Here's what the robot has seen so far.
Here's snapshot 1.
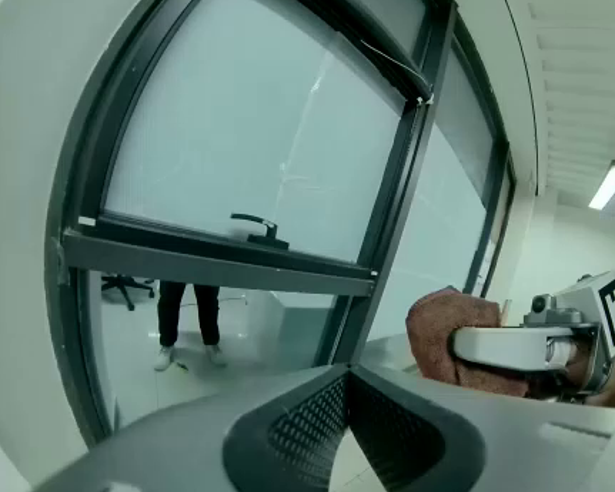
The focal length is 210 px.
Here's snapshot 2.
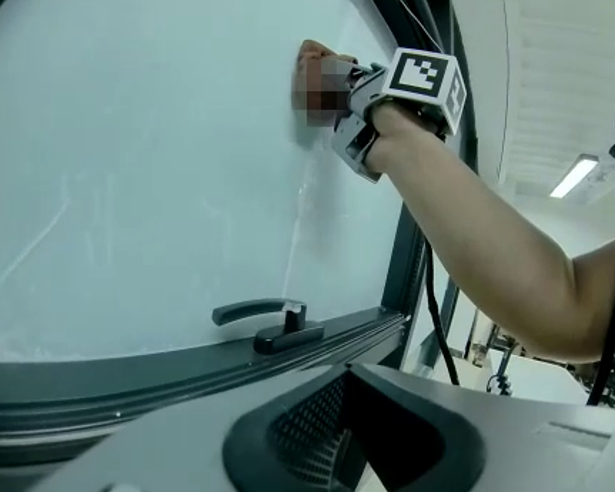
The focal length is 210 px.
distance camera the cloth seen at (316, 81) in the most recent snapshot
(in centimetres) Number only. 26
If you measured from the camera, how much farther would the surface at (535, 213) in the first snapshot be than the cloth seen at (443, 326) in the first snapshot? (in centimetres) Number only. 195
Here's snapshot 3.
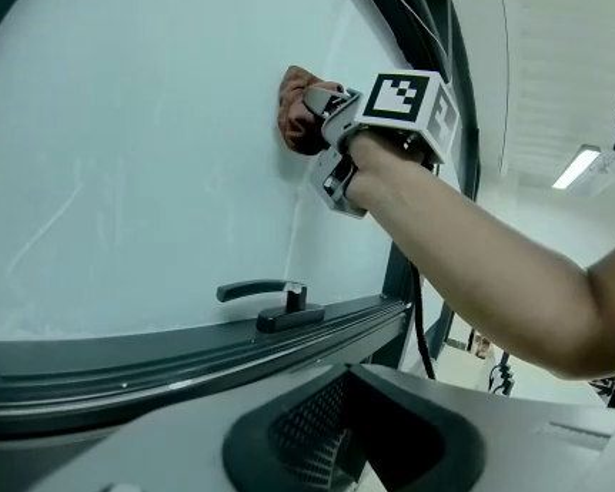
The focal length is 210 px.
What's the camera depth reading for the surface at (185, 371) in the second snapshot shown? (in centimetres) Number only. 18
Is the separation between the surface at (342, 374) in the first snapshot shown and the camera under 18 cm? yep
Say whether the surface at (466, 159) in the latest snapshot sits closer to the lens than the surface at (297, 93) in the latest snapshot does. nope
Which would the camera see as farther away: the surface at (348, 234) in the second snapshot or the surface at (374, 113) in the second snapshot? surface at (348, 234) in the second snapshot
